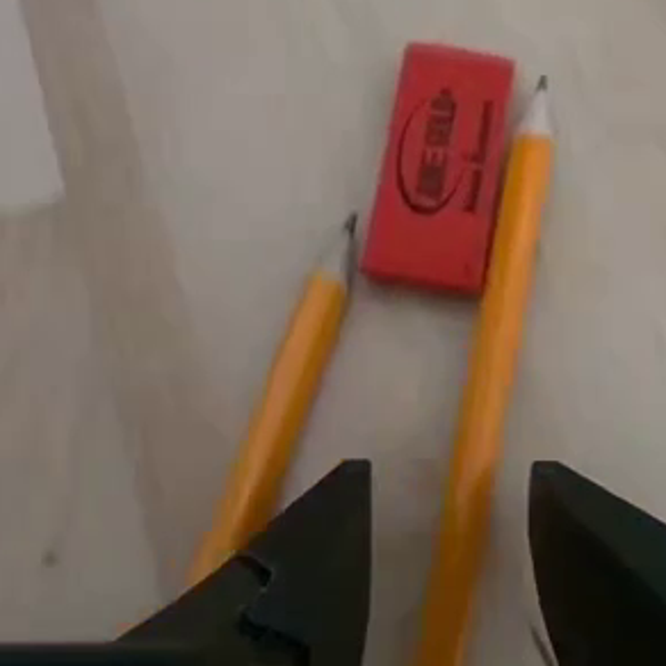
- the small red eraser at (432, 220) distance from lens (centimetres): 11.6
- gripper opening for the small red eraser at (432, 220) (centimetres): 1.9
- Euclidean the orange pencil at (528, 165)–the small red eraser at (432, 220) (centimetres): 1.9
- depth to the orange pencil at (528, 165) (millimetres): 120
